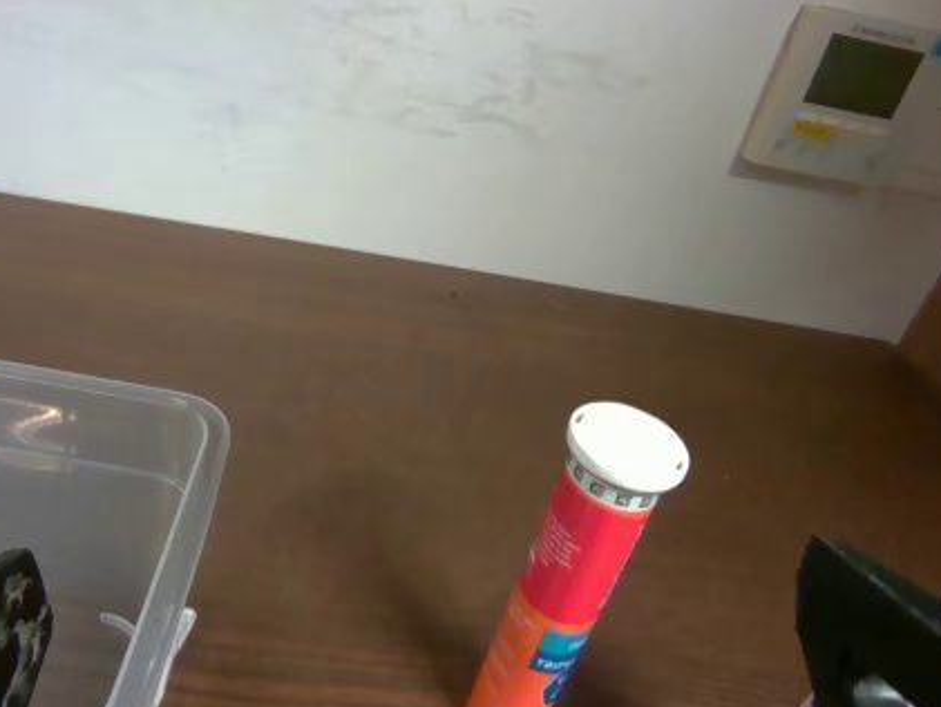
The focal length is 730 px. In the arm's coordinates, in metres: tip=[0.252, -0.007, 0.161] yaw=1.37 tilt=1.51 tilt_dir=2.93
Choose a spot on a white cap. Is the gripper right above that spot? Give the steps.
White cap: pixel (629, 448)
Going straight down, the gripper lands: below the image
Gap right in the image ≈ 0.071 m
Gap up in the image ≈ 0.090 m
Image right, in the arm's axes = (cos(yaw), sin(yaw)) = (cos(1.37), sin(1.37)) = (0.199, 0.980)
Image up, in the arm's axes = (-sin(yaw), cos(yaw)) = (-0.980, 0.199)
Move = gap right · image right + gap up · image up = 0.071 · (0.199, 0.980) + 0.090 · (-0.980, 0.199) = (-0.074, 0.087) m
Target = tip + move = (0.252, -0.007) + (-0.074, 0.087) = (0.178, 0.080) m
Length of the move = √((-0.074)² + 0.087²) = 0.114 m
Lined up (within 0.02 m)? 0.114 ≥ 0.02, so no
